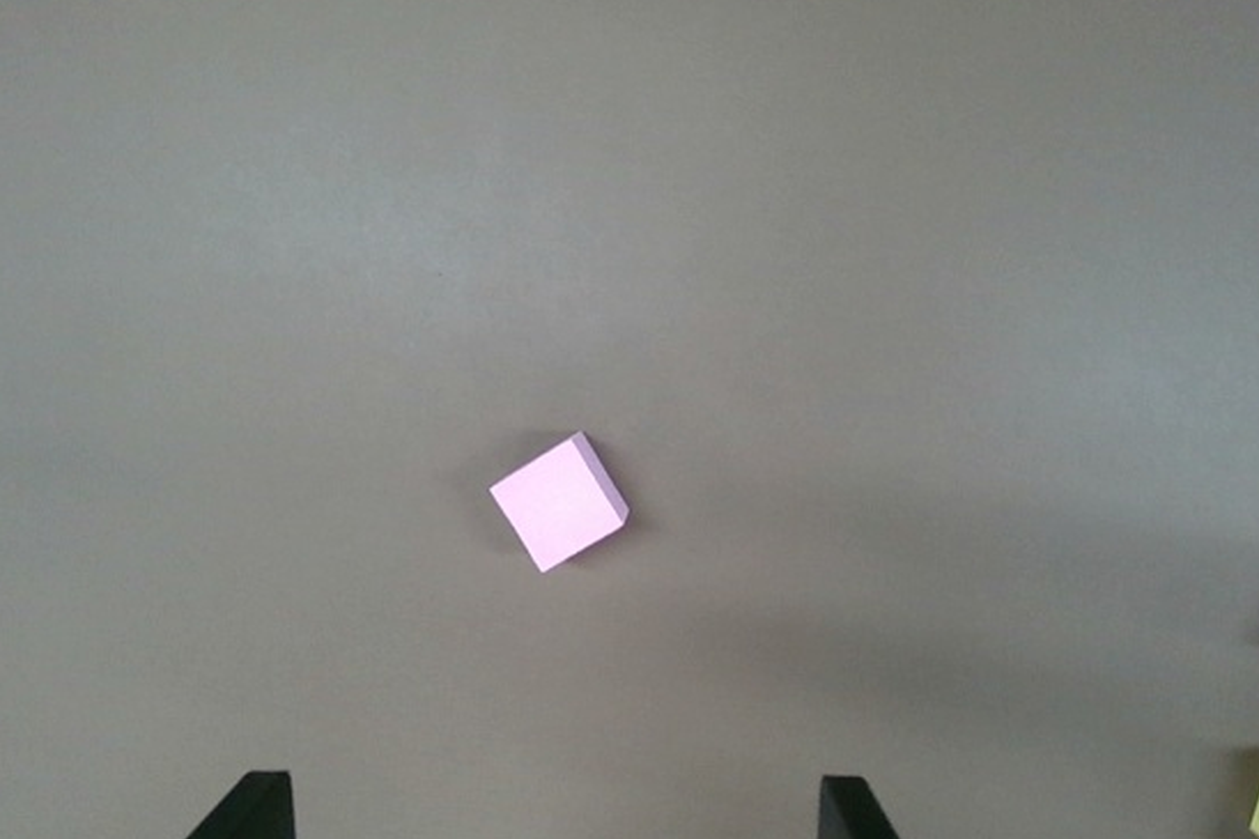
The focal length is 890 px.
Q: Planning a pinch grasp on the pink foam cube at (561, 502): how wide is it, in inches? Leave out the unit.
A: 2.6
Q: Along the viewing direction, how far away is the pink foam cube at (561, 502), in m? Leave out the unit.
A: 0.543
